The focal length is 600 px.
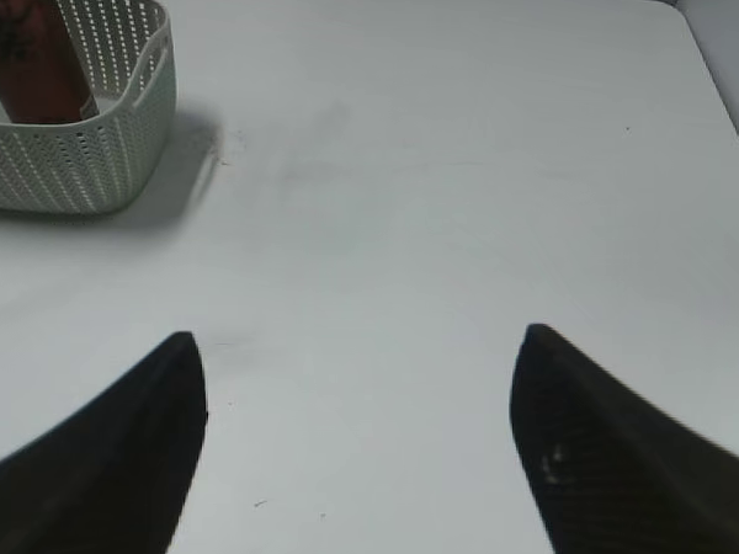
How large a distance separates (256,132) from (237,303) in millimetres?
161

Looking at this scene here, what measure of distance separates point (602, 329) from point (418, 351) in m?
0.115

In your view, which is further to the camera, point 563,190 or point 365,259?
point 563,190

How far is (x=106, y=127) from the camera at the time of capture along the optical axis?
1.084 ft

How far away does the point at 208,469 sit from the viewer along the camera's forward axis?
1.013 ft

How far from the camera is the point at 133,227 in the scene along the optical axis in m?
0.402

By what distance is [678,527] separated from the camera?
6.3 cm

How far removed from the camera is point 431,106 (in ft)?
1.621

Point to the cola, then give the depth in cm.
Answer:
(31,56), 33.7 cm

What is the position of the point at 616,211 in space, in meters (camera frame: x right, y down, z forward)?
(0.175, -0.047, 0.430)

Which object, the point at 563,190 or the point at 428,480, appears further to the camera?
the point at 563,190

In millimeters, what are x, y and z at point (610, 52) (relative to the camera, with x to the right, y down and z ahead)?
(221, -207, 552)

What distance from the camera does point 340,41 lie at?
0.546 m

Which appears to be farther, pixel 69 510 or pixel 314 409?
pixel 314 409

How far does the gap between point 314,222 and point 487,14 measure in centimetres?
31.7

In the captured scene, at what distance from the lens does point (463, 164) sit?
45.3 cm

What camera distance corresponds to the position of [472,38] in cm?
55.7

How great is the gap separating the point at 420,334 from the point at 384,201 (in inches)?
4.38
